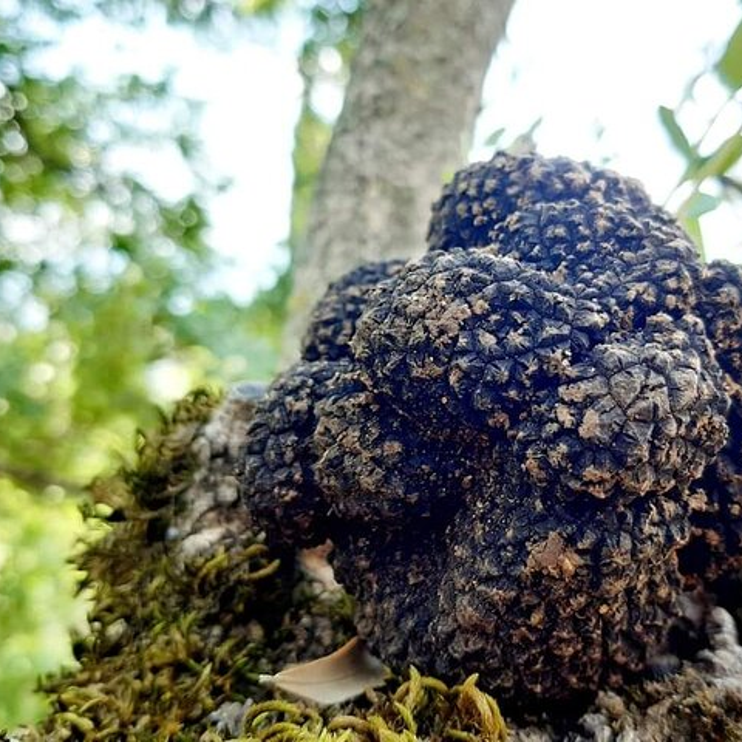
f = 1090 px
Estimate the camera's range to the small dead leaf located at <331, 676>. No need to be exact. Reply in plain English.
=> 0.14 m.
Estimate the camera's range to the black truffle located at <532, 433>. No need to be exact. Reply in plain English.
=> 0.13 m.
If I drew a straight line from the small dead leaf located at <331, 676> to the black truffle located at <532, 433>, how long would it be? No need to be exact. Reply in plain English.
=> Approximately 0.04 m.
